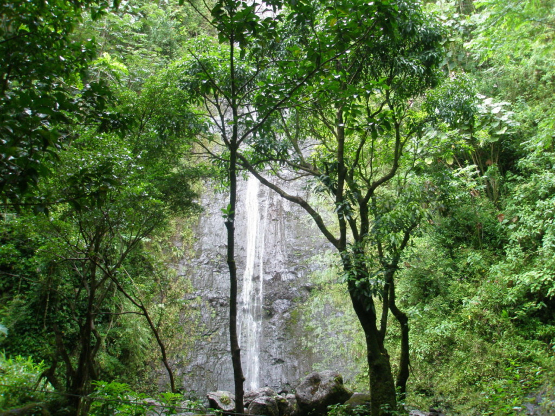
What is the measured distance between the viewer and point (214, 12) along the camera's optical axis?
2914mm

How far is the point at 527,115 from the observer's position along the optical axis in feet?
25.5

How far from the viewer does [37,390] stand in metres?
3.39

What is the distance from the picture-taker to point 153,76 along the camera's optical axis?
611cm

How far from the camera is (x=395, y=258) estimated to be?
4.66 metres

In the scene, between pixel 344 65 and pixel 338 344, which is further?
pixel 338 344

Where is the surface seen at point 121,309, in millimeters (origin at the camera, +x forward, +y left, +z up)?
(8055, 3320, -2158)

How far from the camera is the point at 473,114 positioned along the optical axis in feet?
18.3

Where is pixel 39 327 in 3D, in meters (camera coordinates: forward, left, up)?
(7.20, 4.51, -2.28)

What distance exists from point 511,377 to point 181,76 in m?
6.82

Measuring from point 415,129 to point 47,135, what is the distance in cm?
463

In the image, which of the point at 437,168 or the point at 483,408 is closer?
the point at 483,408

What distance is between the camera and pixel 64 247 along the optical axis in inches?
193

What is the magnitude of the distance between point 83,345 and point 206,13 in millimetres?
15771

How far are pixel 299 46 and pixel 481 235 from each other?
19.3 feet

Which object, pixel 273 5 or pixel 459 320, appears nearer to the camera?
pixel 273 5

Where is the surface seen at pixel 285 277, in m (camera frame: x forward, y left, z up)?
(11.12, -0.23, -2.03)

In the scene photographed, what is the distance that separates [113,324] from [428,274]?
7.01 metres

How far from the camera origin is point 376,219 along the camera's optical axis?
4996 mm

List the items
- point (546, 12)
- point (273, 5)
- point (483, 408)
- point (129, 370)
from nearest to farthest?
point (273, 5), point (546, 12), point (483, 408), point (129, 370)

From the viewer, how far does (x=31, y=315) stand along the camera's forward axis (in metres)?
7.17

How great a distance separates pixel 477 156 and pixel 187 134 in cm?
683

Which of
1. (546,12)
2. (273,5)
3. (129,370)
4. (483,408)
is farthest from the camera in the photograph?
(129,370)
